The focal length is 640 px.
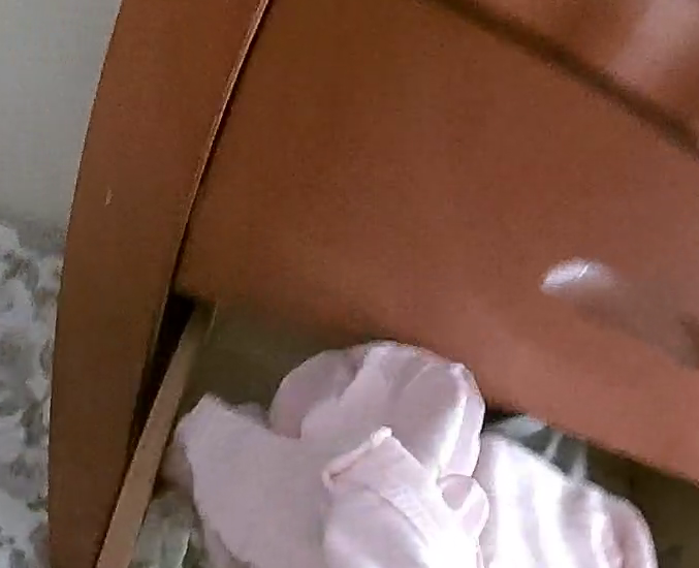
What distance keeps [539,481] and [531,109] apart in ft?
0.559

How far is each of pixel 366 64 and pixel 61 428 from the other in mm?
231

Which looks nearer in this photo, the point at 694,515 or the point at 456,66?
the point at 456,66

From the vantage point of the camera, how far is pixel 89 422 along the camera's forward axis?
0.976ft

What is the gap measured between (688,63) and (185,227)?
0.636 ft

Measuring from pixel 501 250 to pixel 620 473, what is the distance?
297 mm

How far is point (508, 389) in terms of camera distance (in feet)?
0.922

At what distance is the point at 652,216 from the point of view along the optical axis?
8.94 inches

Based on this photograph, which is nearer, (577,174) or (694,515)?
(577,174)

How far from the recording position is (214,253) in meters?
0.253

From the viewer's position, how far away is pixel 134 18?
0.634ft

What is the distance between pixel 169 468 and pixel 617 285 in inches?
7.91

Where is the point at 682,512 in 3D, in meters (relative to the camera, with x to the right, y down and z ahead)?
(0.238, 0.155, 0.385)

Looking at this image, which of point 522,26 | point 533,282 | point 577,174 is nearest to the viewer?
point 522,26

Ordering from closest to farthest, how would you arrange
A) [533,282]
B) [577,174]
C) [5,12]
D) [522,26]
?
[522,26] → [577,174] → [533,282] → [5,12]

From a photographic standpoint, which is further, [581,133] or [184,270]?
[184,270]

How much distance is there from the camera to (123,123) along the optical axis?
0.215m

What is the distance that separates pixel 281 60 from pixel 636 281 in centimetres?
16.3

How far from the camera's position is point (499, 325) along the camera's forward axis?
0.862 feet

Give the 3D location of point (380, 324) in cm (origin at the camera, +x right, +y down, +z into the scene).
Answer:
(1.3, 1.7, 26.7)

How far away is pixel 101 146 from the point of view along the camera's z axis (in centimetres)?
22.0

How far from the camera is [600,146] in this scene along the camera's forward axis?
21.4 centimetres

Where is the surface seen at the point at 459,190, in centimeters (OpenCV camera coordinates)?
(4.0, -3.5, 23.1)
